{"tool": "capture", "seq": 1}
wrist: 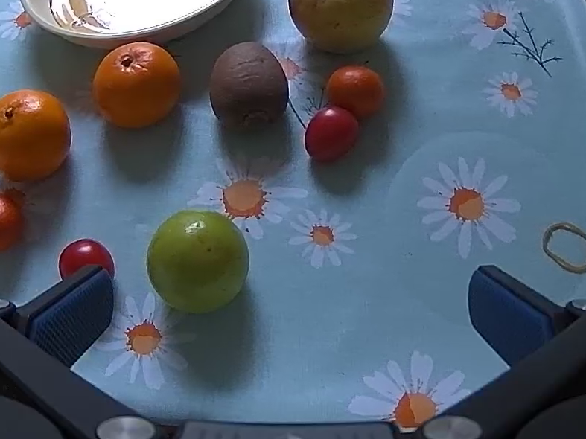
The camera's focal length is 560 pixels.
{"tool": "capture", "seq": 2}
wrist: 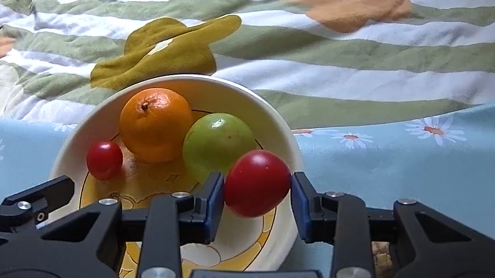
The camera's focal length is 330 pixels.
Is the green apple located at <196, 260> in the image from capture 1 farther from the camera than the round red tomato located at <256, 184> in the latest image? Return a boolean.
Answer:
True
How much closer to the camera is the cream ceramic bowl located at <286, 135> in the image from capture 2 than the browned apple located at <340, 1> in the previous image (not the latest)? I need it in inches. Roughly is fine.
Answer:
4 inches.
